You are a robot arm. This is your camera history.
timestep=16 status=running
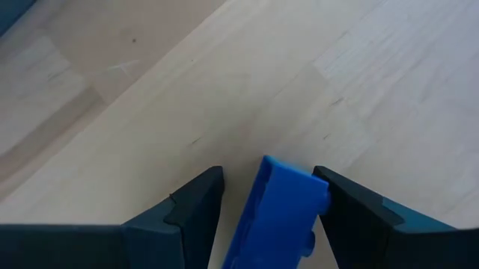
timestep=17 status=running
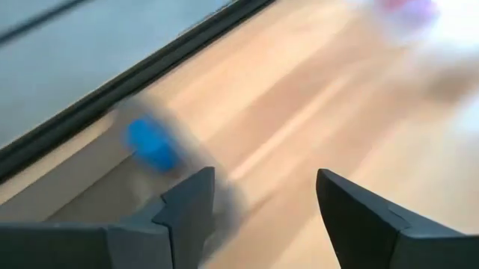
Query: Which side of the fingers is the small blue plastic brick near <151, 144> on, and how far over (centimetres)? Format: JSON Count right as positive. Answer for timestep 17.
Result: {"right_cm": -9}
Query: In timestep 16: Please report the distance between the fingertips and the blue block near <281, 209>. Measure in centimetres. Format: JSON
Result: {"result_cm": 3}
